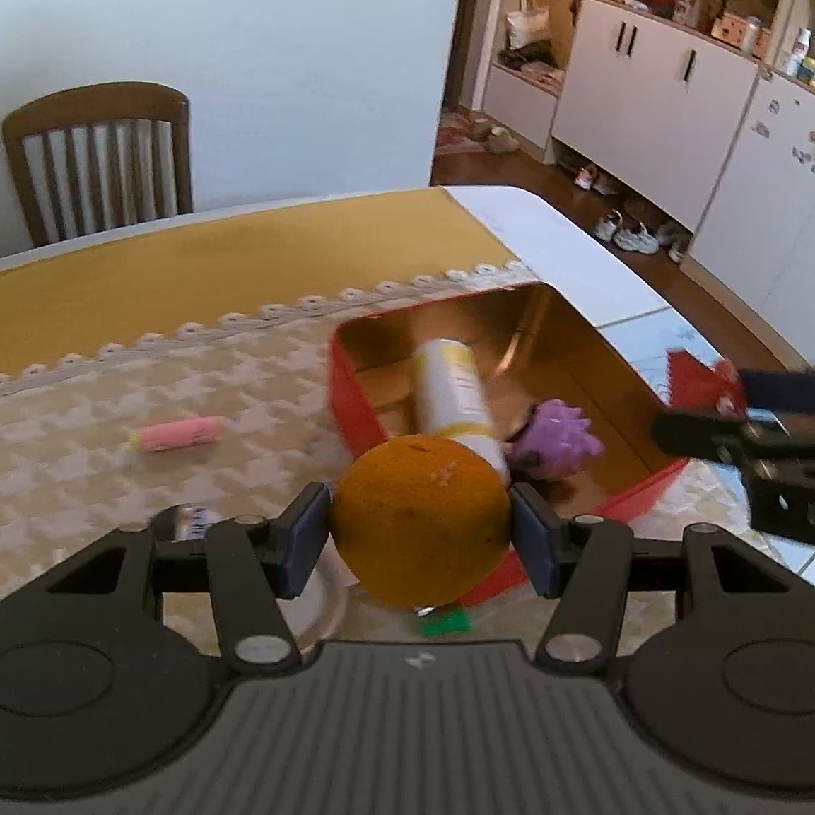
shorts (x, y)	Can't see any shorts
can see the purple spiky toy	True
round orange fruit (x, y)	423,519
